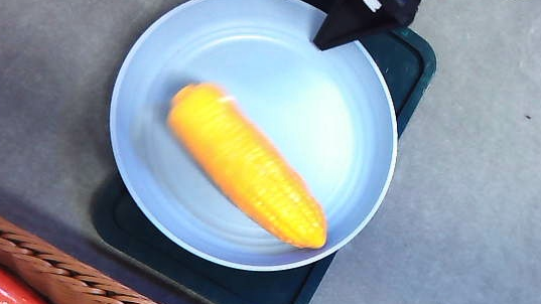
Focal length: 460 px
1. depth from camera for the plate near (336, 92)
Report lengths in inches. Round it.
14 inches
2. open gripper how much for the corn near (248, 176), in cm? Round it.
5 centimeters
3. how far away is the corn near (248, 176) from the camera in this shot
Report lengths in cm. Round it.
31 centimeters
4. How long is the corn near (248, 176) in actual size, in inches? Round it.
6 inches
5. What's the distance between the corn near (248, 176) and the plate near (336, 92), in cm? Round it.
11 centimeters
